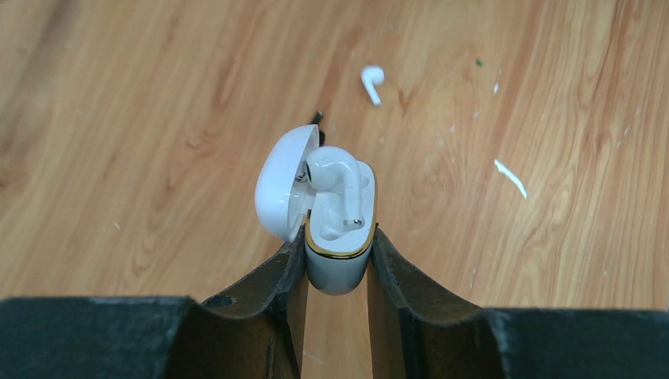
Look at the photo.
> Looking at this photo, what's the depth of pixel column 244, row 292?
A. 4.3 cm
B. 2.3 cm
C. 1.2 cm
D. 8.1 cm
D
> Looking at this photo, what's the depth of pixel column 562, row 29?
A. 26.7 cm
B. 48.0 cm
A
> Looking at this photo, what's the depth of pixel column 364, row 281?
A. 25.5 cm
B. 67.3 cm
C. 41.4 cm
A
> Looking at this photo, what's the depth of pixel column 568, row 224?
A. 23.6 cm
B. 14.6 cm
A
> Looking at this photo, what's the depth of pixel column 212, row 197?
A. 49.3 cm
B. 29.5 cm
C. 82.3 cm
B
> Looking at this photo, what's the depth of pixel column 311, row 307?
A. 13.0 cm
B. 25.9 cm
B
